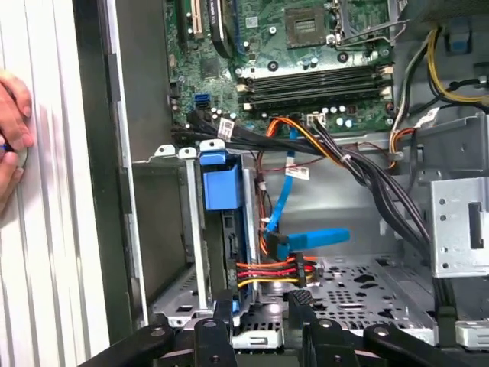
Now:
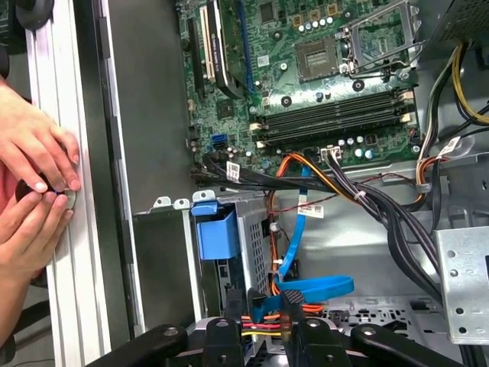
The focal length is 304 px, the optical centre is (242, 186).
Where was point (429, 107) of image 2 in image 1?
[403, 84]
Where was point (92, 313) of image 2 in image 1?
[46, 282]
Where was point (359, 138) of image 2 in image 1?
[341, 108]
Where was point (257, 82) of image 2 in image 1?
[245, 43]
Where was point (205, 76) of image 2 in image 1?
[190, 30]
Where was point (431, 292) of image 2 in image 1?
[413, 240]
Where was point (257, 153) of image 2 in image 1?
[241, 116]
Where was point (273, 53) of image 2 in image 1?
[263, 15]
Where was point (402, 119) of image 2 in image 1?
[382, 92]
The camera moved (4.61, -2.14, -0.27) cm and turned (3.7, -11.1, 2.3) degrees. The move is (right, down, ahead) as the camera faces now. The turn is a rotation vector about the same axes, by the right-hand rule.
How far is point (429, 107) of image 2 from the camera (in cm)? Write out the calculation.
In image 1: (403, 84)
Lens distortion: small
Without the rotation = (403, 84) rotated by (-3.7, 11.1, -2.3) degrees = (479, 85)
Disparity in x = 479 - 429 = 50 px
Pixels from centre = 479 - 242 = 237 px
Depth = (focal length · move right - pixels from centre · move ahead) / disparity = (304 · 4.61 - 237 · (-0.27)) / 50 = (1401.44 - (-63.99)) / 50 = 1465.43 / 50 = 29.3 cm
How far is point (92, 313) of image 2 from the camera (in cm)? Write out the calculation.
In image 1: (46, 282)
Lens distortion: small
Without the rotation = (46, 282) rotated by (-3.7, 11.1, -2.3) degrees = (122, 300)
Disparity in x = 122 - 92 = 30 px
Pixels from centre = 122 - 242 = -120 px
Depth = (focal length · move right - pixels from centre · move ahead) / disparity = (304 · 4.61 - (-120) · (-0.27)) / 30 = (1401.44 - 32.4) / 30 = 1369.04 / 30 = 45.6 cm
